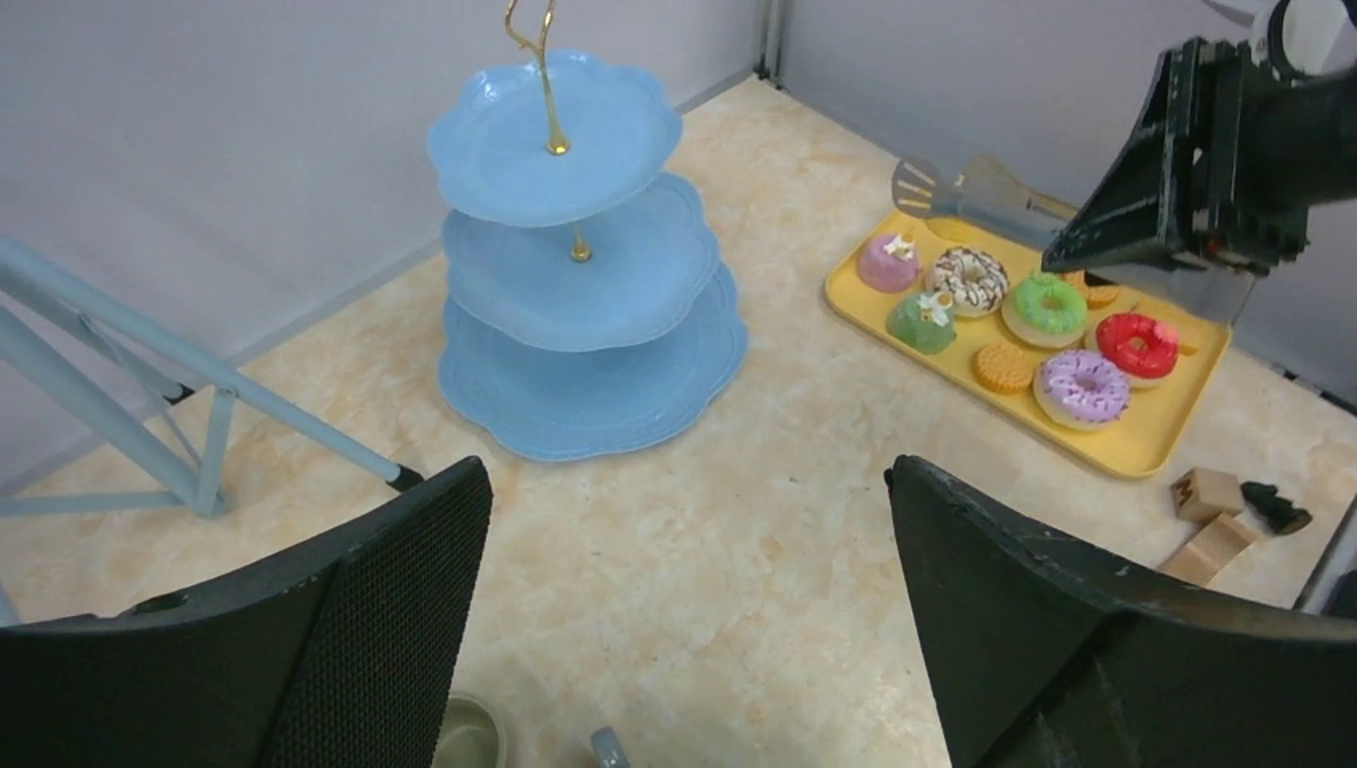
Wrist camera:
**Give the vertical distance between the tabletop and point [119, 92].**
21.6 cm.

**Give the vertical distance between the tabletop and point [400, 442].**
0.0 cm.

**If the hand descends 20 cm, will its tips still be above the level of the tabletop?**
Yes.

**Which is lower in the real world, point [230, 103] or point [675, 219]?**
Point [675, 219].

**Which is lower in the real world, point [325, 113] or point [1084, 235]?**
Point [325, 113].

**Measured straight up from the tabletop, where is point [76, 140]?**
19.8 cm.

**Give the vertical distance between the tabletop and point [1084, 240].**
21.1 cm.

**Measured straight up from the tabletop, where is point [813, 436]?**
0.0 cm.

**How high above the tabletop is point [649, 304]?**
10.5 cm.

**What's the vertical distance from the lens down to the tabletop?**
47.6 cm.

